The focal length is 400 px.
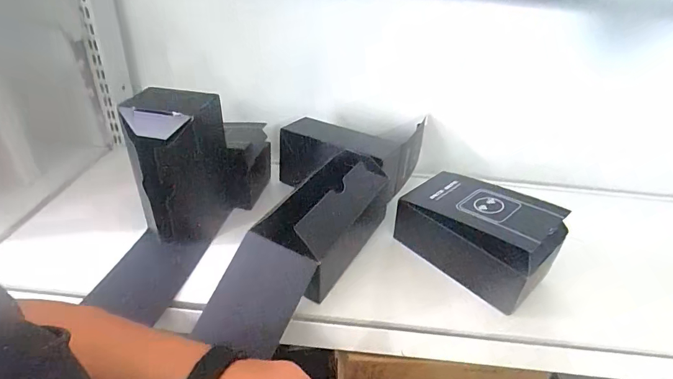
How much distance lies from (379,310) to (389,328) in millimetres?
23

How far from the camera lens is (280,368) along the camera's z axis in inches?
12.43

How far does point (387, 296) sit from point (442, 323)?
69 millimetres

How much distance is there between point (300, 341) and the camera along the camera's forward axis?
1.510 feet

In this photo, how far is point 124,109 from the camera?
475 mm

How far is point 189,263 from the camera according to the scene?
548 millimetres

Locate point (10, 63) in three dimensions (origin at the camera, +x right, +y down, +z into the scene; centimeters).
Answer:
(-58.6, -22.6, 72.0)

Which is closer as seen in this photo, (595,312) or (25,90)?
(595,312)

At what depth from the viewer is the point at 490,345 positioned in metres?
0.458

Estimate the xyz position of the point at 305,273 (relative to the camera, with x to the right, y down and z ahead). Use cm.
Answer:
(-3.3, 9.1, 43.5)

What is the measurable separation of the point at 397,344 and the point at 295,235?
172 mm

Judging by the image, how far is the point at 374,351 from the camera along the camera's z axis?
46.2 cm

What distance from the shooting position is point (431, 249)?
530 millimetres

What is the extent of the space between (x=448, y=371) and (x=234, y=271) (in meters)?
0.281

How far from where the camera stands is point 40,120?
2.482 feet

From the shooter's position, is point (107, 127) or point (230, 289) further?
point (107, 127)

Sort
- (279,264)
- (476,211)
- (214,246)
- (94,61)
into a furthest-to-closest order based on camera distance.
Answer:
1. (94,61)
2. (214,246)
3. (476,211)
4. (279,264)

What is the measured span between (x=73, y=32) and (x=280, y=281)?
0.602 metres

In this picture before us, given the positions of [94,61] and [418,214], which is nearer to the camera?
[418,214]

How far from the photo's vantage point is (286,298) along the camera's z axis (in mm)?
439

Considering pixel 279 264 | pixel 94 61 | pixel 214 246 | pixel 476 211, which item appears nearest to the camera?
pixel 279 264

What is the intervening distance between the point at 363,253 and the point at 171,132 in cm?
28.6

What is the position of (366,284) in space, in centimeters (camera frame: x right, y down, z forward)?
(3.7, 11.9, 49.9)
